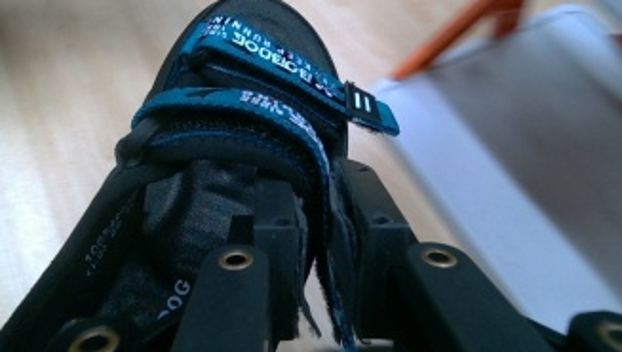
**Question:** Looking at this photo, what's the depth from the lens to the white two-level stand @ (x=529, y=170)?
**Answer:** I'd estimate 0.312 meters.

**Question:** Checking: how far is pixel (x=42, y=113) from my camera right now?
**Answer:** 0.265 meters from the camera.

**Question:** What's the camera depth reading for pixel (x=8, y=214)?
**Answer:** That's 0.234 meters.

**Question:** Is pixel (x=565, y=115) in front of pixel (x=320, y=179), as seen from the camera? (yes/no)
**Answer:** No.

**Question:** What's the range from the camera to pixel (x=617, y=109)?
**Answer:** Somewhere near 0.357 meters.

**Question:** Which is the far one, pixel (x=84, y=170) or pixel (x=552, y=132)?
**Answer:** Pixel (x=552, y=132), it's more distant.

